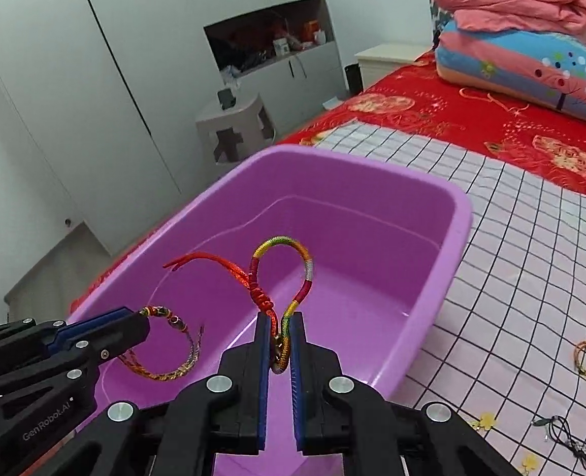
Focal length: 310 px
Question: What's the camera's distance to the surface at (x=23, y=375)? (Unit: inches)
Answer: 3.3 in

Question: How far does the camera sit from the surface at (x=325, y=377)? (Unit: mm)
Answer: 81 mm

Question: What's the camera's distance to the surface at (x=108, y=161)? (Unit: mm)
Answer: 1316 mm

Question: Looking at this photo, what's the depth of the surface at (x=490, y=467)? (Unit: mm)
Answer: 42 mm

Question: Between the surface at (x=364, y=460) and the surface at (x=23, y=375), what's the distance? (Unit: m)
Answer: 0.131 m

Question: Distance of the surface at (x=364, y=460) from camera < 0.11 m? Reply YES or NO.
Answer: YES

